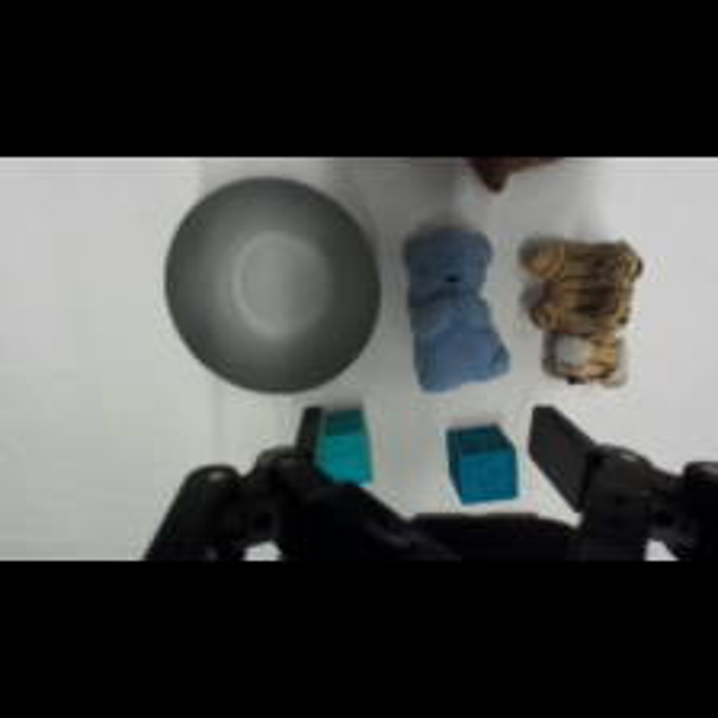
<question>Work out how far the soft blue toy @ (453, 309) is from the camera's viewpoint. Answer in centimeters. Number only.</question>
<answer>31.0</answer>
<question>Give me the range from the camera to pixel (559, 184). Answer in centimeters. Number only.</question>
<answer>34.6</answer>
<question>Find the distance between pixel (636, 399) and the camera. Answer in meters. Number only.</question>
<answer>0.405</answer>
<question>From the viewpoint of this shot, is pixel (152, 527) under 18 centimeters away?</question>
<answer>no</answer>
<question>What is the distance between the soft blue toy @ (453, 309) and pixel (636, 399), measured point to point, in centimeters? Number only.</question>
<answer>24.8</answer>
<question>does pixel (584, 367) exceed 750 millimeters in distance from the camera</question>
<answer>no</answer>
